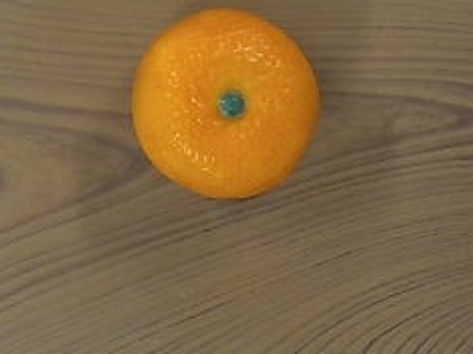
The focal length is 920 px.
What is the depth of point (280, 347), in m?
0.38
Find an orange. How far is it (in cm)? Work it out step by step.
Position in the image: (224, 107)
Endpoints: (140, 61), (305, 143)
Apparent span = sqrt((305 - 140)^2 + (143 - 61)^2) = 184 px
Actual span ≈ 6.6 cm
Depth = focal length * actual span / apparent span = 920 * 6.6 / 184 = 33.0 cm
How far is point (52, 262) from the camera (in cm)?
37.5
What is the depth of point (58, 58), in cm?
37.3
